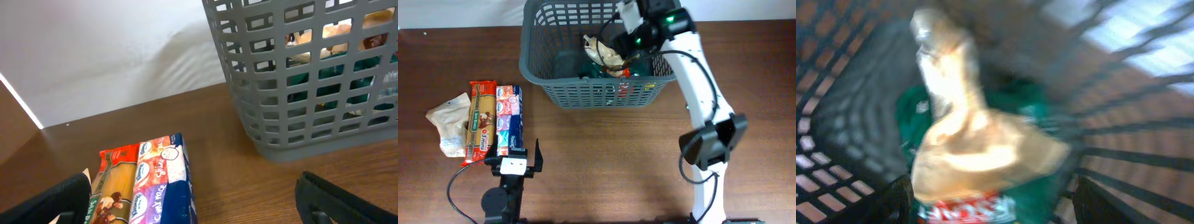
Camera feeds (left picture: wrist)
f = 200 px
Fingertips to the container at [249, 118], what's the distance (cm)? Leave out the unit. 20.2
